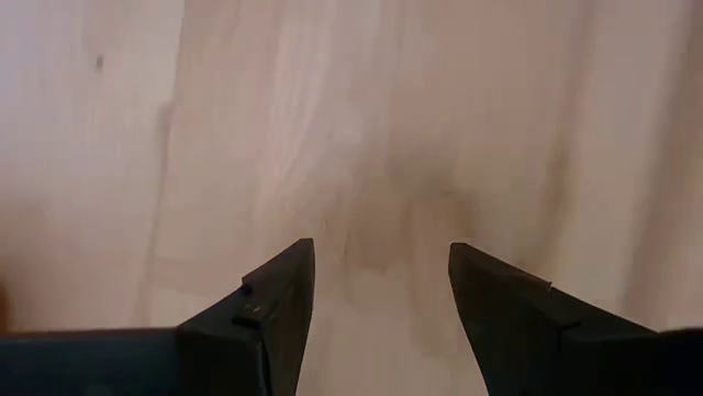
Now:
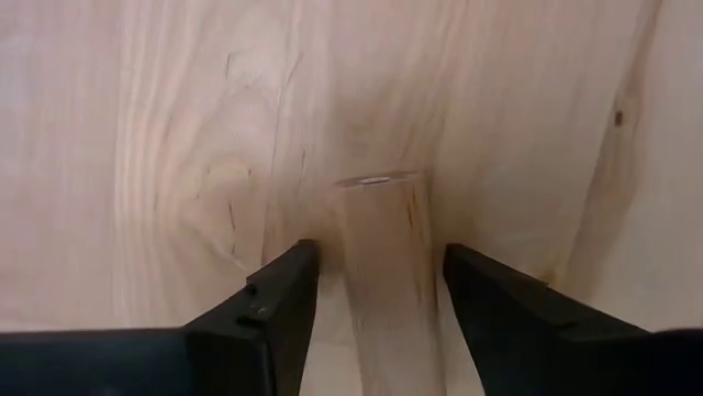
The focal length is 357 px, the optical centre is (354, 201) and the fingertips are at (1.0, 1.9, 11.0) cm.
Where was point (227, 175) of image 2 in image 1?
[325, 199]
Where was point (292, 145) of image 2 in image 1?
[363, 181]
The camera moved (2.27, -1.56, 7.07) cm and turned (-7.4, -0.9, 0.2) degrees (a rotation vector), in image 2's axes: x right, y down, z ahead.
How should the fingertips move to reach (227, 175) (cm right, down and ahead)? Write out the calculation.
In image 1: (325, 199)
Lens distortion: small
Without the rotation = (325, 199) rotated by (7.4, 0.9, -0.2) degrees = (330, 153)
Shift in x = 330 − 227 = 103 px
Pixels from centre = 330 − 354 = -24 px
Depth = (focal length × move right − pixels from centre × move ahead) / shift = (357 × 2.27 − (-24) × 7.07) / 103 = (810.39 − (-169.68)) / 103 = 980.07 / 103 = 9.5 cm
Right of the camera = (x − centre x) × depth / focal length = (227 − 354) × 9.5 / 357 = -3.4 cm
Down from the camera = (y − centre y) × depth / focal length = (175 − 201) × 9.5 / 357 = -0.7 cm
From the fingertips = (right, down, depth) − fingertips = (-3.4, -0.7, 9.5) − (1.0, 1.9, 11.0) = (-4.4, -2.6, -1.5) cm
Between the fingers? no
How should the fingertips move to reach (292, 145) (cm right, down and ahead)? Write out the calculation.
In image 1: (363, 181)
Lens distortion: small
Without the rotation = (363, 181) rotated by (7.4, 0.9, -0.2) degrees = (369, 134)
Shift in x = 369 − 292 = 77 px
Pixels from centre = 369 − 354 = 15 px
Depth = (focal length × move right − pixels from centre × move ahead) / shift = (357 × 2.27 − 15 × 7.07) / 77 = (810.39 − 106.05) / 77 = 704.34 / 77 = 9.1 cm
Right of the camera = (x − centre x) × depth / focal length = (292 − 354) × 9.1 / 357 = -1.6 cm
Down from the camera = (y − centre y) × depth / focal length = (145 − 201) × 9.1 / 357 = -1.4 cm
From the fingertips = (right, down, depth) − fingertips = (-1.6, -1.4, 9.1) − (1.0, 1.9, 11.0) = (-2.6, -3.3, -1.9) cm
Between the fingers? no
